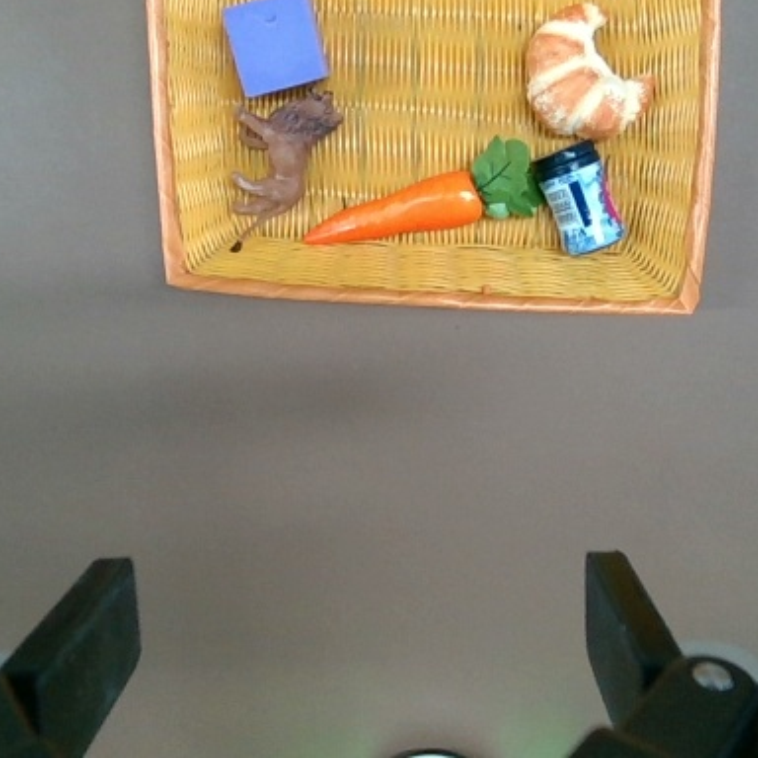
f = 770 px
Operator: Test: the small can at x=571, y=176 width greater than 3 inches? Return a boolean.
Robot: false
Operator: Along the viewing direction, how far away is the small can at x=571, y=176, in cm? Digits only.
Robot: 55.8
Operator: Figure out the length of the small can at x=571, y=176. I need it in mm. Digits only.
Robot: 75
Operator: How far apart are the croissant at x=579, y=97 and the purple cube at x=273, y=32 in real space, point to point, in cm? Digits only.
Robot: 22.1
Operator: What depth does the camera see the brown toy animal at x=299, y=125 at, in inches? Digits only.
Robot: 22.7
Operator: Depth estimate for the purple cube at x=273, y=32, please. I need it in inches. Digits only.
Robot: 20.9
